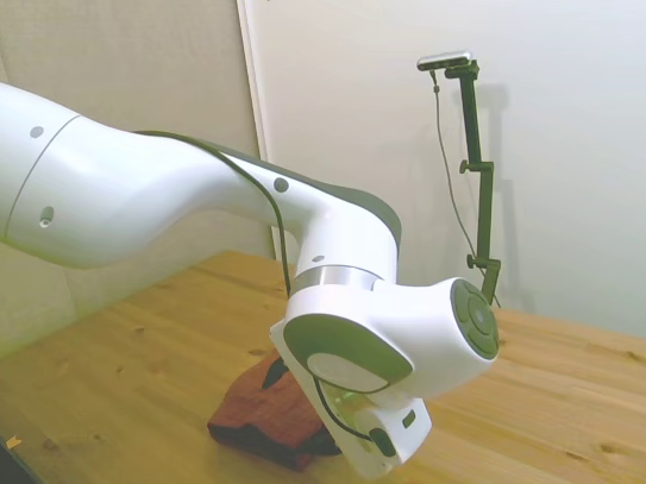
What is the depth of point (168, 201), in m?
0.349
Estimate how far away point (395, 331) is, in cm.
36.9
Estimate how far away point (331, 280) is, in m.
0.385
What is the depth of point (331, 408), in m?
0.521
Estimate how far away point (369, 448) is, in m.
0.498
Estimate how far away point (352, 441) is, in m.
0.510
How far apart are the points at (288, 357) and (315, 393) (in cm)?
5.0
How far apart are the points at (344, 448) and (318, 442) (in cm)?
5.4
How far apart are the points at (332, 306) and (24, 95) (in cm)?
27.3
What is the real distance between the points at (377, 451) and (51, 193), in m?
0.394
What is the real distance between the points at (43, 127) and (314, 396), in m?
0.402
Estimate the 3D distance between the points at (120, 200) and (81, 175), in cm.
2.9
